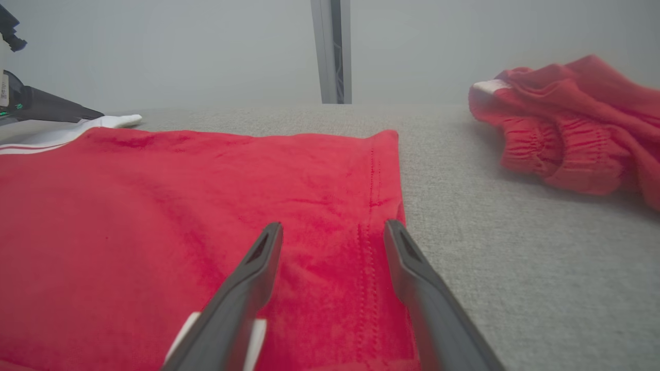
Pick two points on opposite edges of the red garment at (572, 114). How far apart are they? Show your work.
Real span ≈ 6.6 cm
Edges: (556, 186), (585, 57)
Span in pixels = √((585 − 556)² + (186 − 57)²) = 132 px
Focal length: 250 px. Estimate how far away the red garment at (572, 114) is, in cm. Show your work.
Distance = focal length × real span ÷ span in pixels = 250 × 6.6 ÷ 132 = 12.5 cm
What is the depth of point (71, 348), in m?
0.098
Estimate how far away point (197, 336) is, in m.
0.061
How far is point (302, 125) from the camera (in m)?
0.240
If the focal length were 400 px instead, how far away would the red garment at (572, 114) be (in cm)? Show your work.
Distance = focal length × real span ÷ span in pixels = 400 × 6.6 ÷ 132 = 20.0 cm
